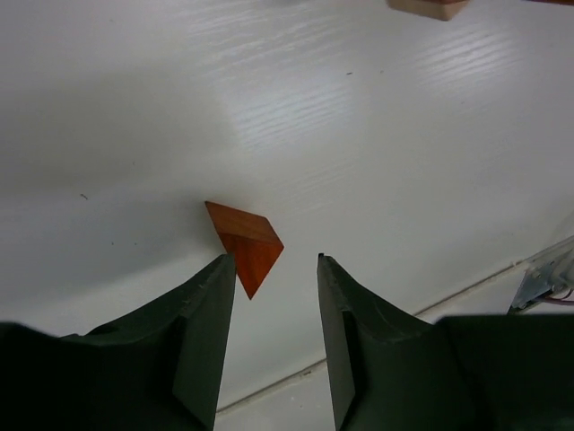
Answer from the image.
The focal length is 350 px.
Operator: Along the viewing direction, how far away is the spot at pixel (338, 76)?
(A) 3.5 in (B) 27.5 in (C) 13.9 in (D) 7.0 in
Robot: (D) 7.0 in
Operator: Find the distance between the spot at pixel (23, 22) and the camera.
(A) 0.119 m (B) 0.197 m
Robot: (A) 0.119 m
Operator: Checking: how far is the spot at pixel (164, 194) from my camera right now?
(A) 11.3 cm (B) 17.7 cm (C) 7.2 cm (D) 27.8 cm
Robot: (B) 17.7 cm
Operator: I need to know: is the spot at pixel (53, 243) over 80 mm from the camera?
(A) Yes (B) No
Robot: (A) Yes
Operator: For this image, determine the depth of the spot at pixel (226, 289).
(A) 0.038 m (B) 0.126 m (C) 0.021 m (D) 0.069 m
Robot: (B) 0.126 m
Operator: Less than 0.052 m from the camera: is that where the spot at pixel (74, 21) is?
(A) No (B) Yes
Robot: (A) No
